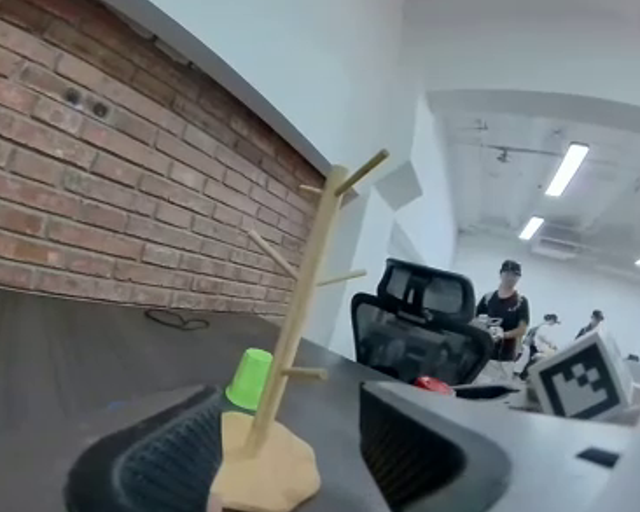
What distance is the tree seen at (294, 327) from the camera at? 25 centimetres
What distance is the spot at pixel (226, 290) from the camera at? 88 centimetres
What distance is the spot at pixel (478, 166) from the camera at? 339 centimetres
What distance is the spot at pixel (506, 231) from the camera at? 519 centimetres
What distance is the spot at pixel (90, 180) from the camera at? 46 centimetres
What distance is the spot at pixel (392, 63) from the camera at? 138 centimetres
